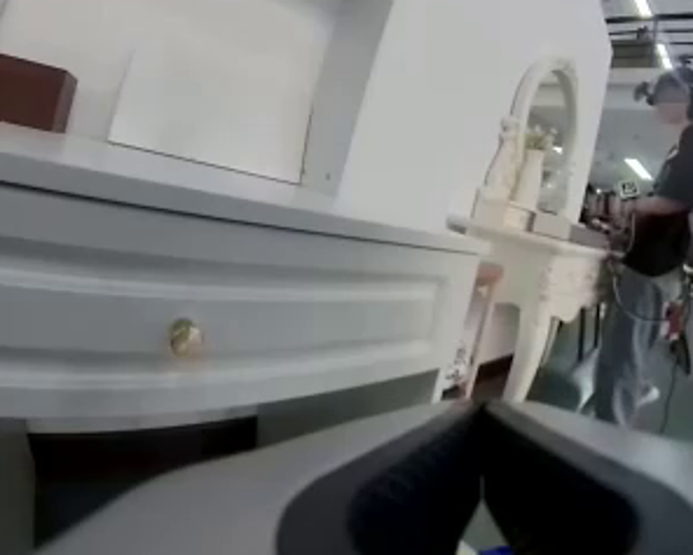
> How much distance separates the camera from pixel (310, 64)? Reply in plain English.
It's 76.9 cm away.
> Give me the range from the camera to pixel (373, 249). Reply in plain English.
Roughly 30.3 cm.
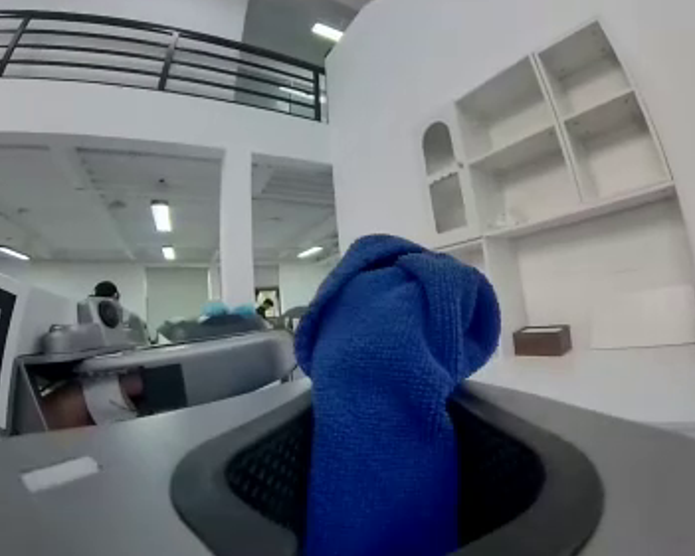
> How much distance separates the camera from pixel (248, 404)? Reply in plain English.
It's 8.8 cm away.
> Give me the range from the camera to pixel (543, 38). Reply in plain English.
Roughly 87.5 cm.
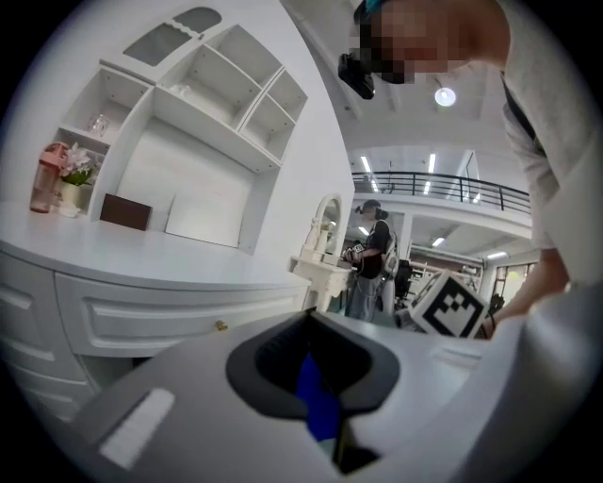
> How much distance separates the camera from pixel (413, 213)? Reply in plain English.
It's 306.8 cm away.
> Give me the range from the camera to pixel (405, 228). Reply in plain English.
Roughly 310.7 cm.
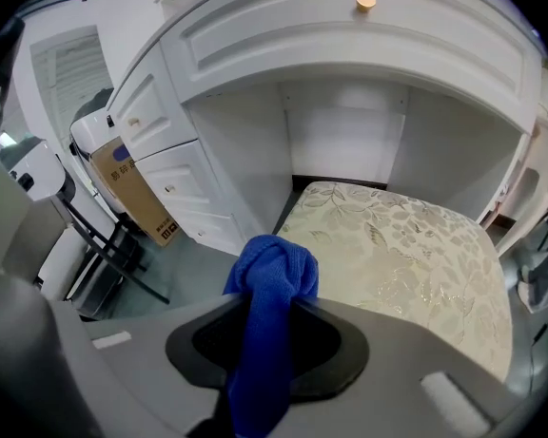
> How much distance separates the camera from pixel (162, 298)? Reply in plain English.
It's 48.8 cm away.
> Give me the range from the camera to pixel (335, 172). Reply in plain English.
Roughly 75.5 cm.
